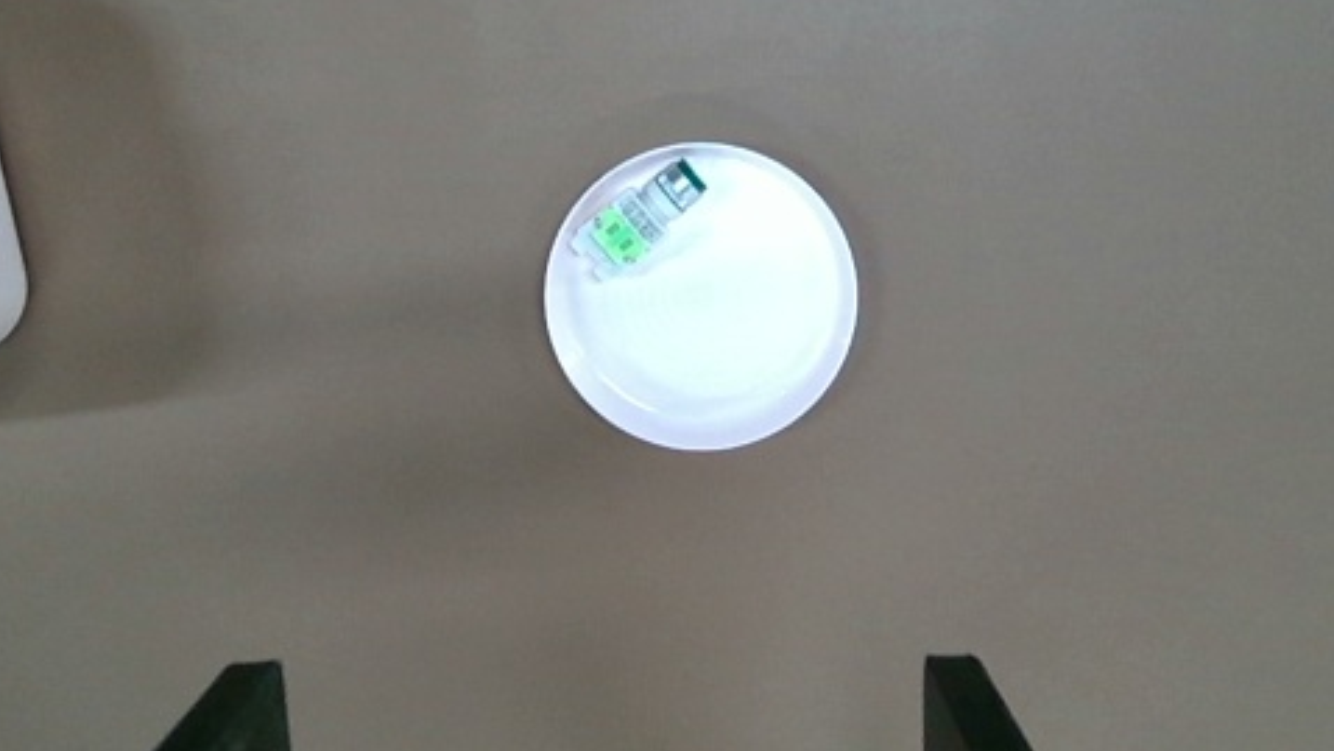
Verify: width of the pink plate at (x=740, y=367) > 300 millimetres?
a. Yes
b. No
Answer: b
